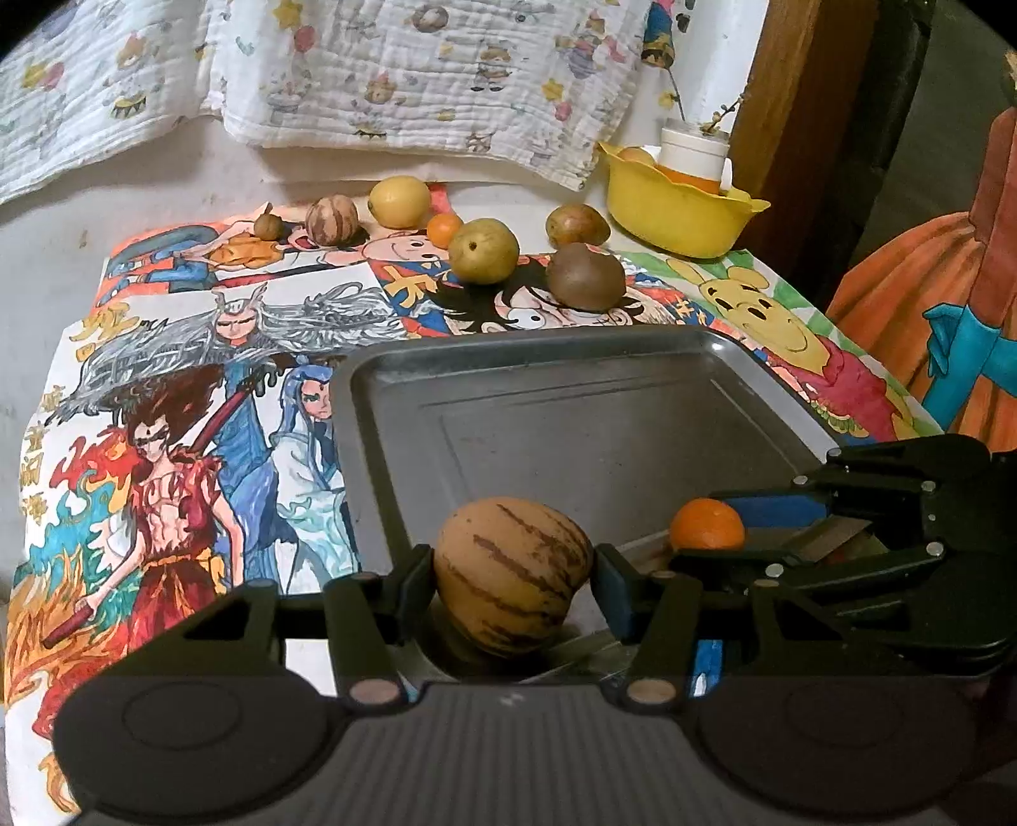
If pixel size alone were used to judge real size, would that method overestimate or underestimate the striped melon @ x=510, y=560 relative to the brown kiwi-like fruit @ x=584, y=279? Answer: overestimate
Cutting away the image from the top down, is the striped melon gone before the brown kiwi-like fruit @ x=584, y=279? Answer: no
